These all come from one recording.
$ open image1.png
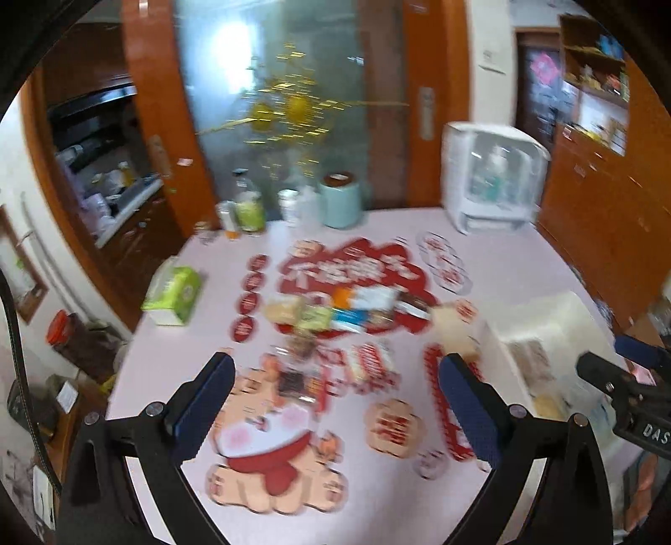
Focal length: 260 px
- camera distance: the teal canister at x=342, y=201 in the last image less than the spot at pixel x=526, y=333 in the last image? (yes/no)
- No.
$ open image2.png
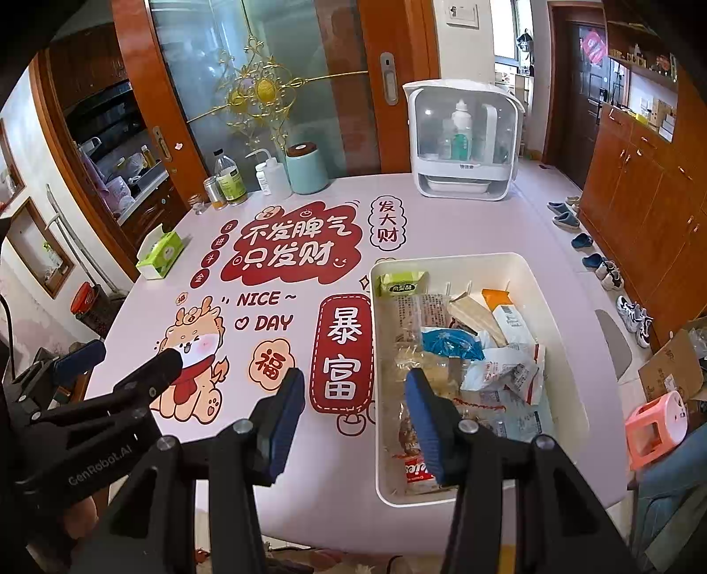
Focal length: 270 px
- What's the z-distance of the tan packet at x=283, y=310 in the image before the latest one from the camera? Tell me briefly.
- Close to 46.5 centimetres.
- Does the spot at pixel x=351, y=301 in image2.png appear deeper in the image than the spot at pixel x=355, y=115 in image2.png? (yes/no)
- No.
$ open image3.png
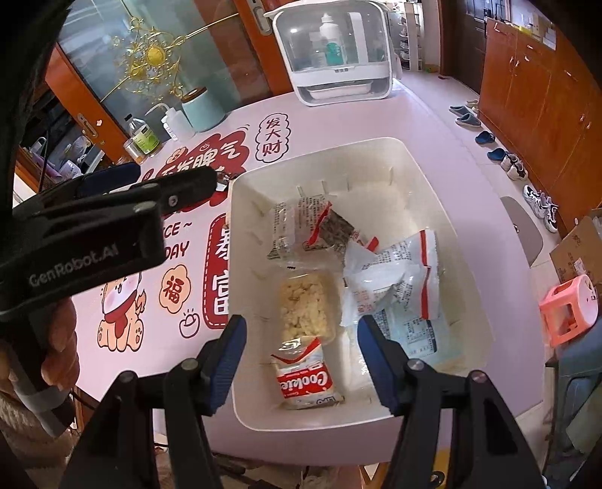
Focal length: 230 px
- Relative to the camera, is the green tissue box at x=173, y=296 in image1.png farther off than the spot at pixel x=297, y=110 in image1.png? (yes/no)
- No.
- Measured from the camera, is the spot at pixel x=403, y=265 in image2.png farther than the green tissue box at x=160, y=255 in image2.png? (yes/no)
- No.
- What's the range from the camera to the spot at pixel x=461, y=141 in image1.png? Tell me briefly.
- Depth: 48.0 centimetres.
